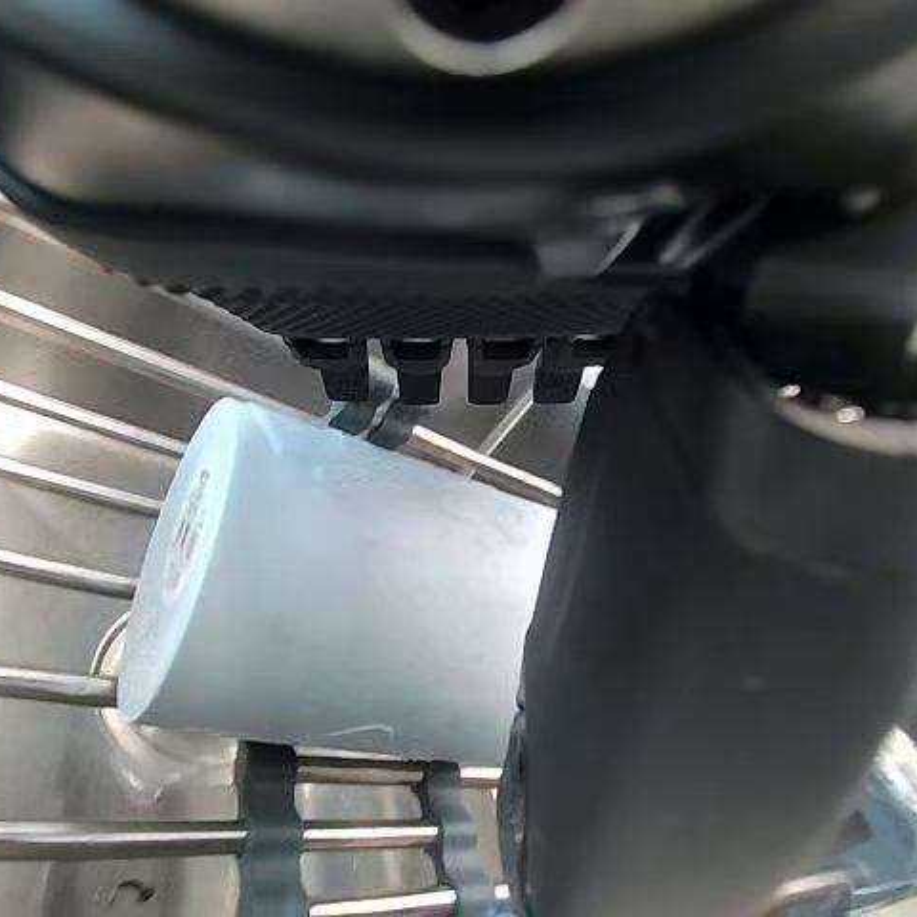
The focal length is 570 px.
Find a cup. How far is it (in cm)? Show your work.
Pixel: (344, 600)
Edges: (305, 742), (367, 447)
Size in pixels = √((367 − 305)² + (742 − 447)²) = 301 px
True size ≈ 6.2 cm
Depth = focal length × true size ÷ size in pixels = 570 × 6.2 ÷ 301 = 11.7 cm
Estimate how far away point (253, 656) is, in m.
0.103
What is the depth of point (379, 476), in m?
0.115
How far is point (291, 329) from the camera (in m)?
0.077
